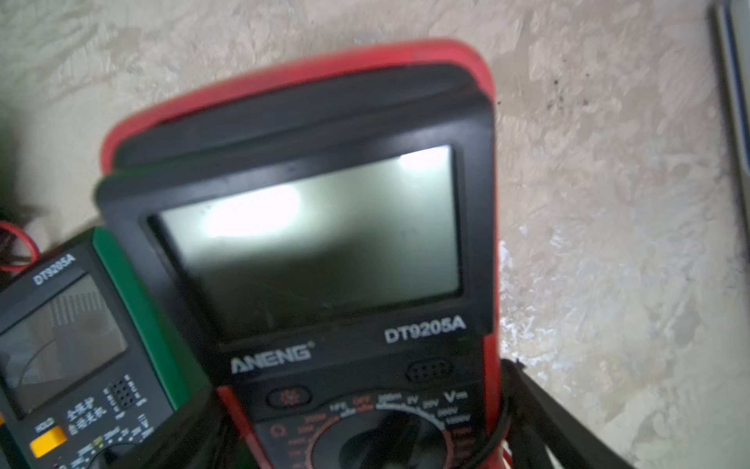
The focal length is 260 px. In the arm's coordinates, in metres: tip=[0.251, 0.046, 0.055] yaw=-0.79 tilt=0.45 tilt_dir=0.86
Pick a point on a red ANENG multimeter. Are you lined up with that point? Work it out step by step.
Red ANENG multimeter: at (295, 196)
Going straight down, the gripper lands at: (372, 382)
Gap right in the picture ≈ -0.016 m
Gap up in the picture ≈ 0.058 m
Picture right, in the arm's axes = (cos(yaw), sin(yaw)) = (cos(-0.79), sin(-0.79)) = (0.704, -0.710)
Picture up, in the arm's axes = (-sin(yaw), cos(yaw)) = (0.710, 0.704)
Move = gap right * picture right + gap up * picture up = -0.016 * (0.704, -0.710) + 0.058 * (0.710, 0.704) = (0.030, 0.052) m
Goal = tip + move = (0.251, 0.046) + (0.030, 0.052) = (0.281, 0.098) m
Length of the move = sqrt(0.030^2 + 0.052^2) = 0.060 m
Lined up (within 0.02 m)? 0.060 >= 0.02, so no
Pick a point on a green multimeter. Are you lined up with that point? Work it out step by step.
Green multimeter: at (100, 368)
Going straight down, the gripper lands at: (372, 382)
Gap right in the picture ≈ -0.117 m
Gap up in the picture ≈ -0.005 m, after correcting for the viewing angle (in raw pixels, the point is above the landing spot)
Picture right, in the arm's axes = (cos(yaw), sin(yaw)) = (cos(-0.79), sin(-0.79)) = (0.704, -0.710)
Picture up, in the arm's axes = (-sin(yaw), cos(yaw)) = (0.710, 0.704)
Move = gap right * picture right + gap up * picture up = -0.117 * (0.704, -0.710) + (-0.005) * (0.710, 0.704) = (-0.086, 0.080) m
Goal = tip + move = (0.251, 0.046) + (-0.086, 0.080) = (0.165, 0.126) m
Length of the move = sqrt((-0.086)^2 + 0.080^2) = 0.117 m
Lined up (within 0.02 m)? 0.117 >= 0.02, so no
